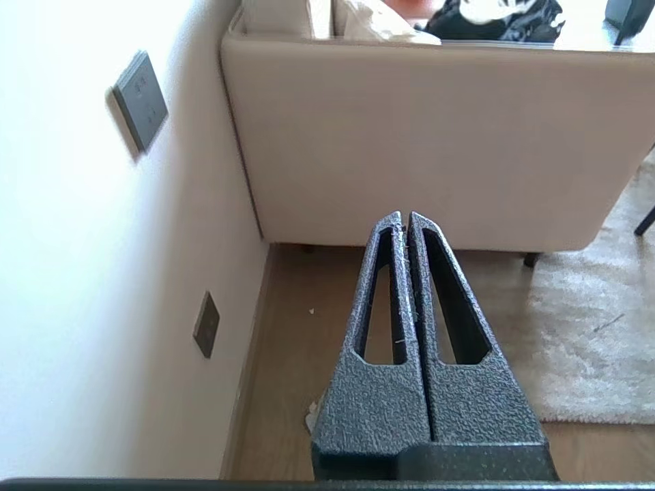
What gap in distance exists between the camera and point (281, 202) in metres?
1.031

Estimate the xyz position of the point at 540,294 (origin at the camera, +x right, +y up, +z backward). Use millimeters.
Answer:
(583, -134, -1172)

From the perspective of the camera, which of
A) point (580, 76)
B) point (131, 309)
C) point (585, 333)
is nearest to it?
point (131, 309)

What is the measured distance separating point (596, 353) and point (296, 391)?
74.6 centimetres

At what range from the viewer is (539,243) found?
1066mm

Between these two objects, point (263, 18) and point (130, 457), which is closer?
point (130, 457)

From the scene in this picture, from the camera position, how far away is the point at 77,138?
1.365ft

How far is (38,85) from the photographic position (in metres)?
0.368

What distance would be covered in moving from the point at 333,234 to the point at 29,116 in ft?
2.570

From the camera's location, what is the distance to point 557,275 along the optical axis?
121.0cm

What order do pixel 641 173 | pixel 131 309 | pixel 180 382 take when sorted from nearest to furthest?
pixel 131 309 → pixel 180 382 → pixel 641 173

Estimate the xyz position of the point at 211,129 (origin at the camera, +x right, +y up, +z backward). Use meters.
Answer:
(-0.190, 0.190, -0.756)

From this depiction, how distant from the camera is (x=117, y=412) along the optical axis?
1.613 feet

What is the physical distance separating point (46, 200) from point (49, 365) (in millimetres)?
135

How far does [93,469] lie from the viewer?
453mm

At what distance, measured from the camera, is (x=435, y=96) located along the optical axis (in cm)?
78.8

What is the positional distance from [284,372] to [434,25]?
0.938 m

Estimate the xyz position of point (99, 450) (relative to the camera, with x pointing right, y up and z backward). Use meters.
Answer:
(-0.227, -0.205, -0.461)

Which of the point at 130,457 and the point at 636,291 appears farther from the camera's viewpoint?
the point at 636,291

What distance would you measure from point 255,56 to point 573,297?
99.3 cm

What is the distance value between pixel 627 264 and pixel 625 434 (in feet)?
1.675

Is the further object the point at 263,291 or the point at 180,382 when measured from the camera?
the point at 263,291

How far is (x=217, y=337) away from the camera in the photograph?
0.819m
